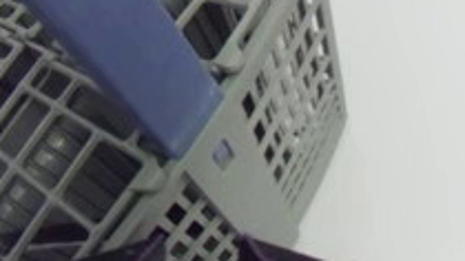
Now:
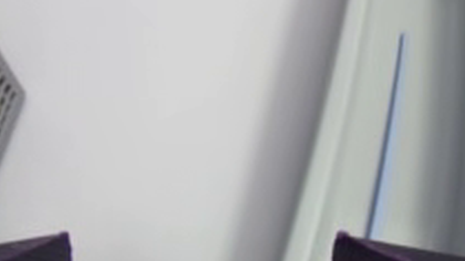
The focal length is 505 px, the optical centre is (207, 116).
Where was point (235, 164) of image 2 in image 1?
out of view
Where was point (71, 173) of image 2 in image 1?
[401, 224]
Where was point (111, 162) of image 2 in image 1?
[450, 217]
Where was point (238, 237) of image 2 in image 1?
out of view
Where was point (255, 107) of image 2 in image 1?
out of view
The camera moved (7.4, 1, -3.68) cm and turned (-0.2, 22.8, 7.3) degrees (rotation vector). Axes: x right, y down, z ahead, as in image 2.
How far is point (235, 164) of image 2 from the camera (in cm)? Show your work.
In image 1: out of view, so can't triangulate
Estimated depth ≈ 25.4 cm
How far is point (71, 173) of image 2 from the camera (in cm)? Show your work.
In image 1: (401, 224)
Lens distortion: too large to triangulate
Estimated depth ≈ 25.5 cm
